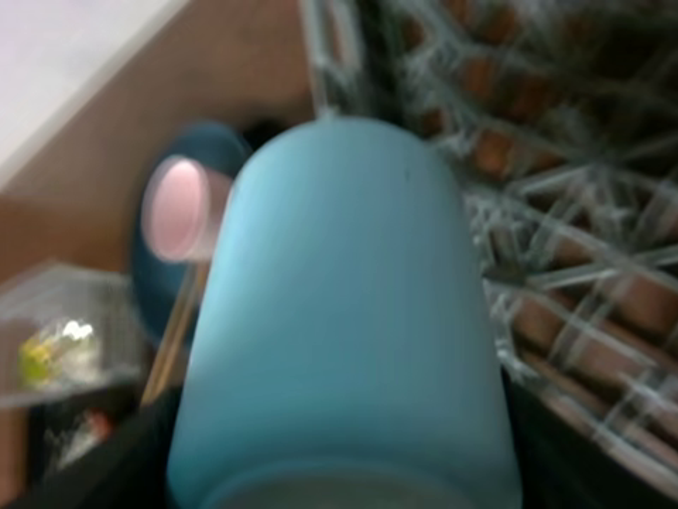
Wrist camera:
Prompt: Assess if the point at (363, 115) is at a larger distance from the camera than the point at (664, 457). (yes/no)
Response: Yes.

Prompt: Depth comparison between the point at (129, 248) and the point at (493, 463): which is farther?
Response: The point at (129, 248).

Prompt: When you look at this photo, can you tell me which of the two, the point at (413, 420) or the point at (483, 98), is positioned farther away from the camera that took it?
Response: The point at (483, 98).

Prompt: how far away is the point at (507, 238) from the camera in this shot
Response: 0.266 m.

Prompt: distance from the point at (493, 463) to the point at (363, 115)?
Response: 0.234 m.

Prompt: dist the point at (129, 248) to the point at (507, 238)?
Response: 0.374 m.

